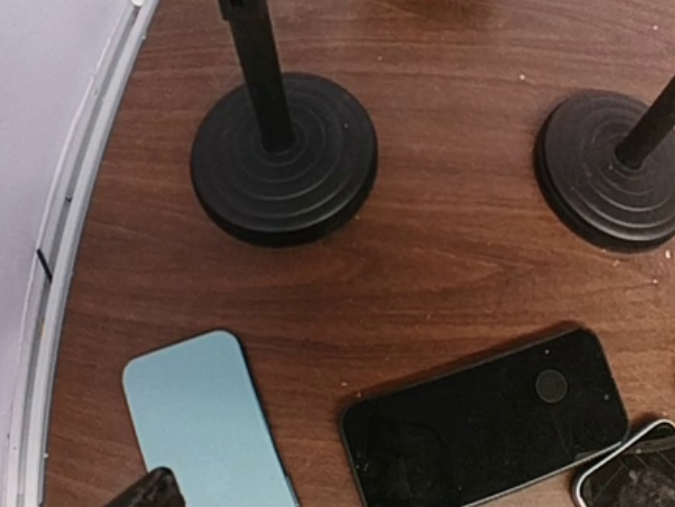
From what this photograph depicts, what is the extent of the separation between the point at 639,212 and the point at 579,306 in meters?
0.07

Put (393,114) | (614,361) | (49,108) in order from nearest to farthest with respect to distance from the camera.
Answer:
(614,361), (393,114), (49,108)

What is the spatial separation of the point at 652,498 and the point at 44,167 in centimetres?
40.6

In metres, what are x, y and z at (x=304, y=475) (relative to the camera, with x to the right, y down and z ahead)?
(-0.019, 0.113, 0.254)

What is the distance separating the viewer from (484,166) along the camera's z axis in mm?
305

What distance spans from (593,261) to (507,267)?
0.05m

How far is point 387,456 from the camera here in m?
0.25

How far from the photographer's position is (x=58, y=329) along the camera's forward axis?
11.43 inches

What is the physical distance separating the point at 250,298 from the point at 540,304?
161mm

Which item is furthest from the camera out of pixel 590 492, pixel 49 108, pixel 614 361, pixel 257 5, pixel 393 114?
pixel 49 108

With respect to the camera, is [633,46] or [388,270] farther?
[633,46]

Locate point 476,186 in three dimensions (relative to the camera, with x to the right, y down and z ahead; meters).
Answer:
(0.082, -0.040, 0.301)

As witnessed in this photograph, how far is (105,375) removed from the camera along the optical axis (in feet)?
0.91

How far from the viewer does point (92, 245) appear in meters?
0.30

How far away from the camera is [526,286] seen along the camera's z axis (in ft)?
0.92

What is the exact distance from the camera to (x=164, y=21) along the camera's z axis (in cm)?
36.0

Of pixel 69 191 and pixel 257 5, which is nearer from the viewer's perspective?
pixel 257 5

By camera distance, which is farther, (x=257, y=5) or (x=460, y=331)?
(x=460, y=331)

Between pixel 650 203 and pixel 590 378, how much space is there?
11.3 cm

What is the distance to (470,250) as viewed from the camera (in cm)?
28.9

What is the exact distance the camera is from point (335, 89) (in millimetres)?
311

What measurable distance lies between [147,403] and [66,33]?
0.937 feet

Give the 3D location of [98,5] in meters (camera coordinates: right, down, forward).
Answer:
(-0.210, -0.208, 0.387)
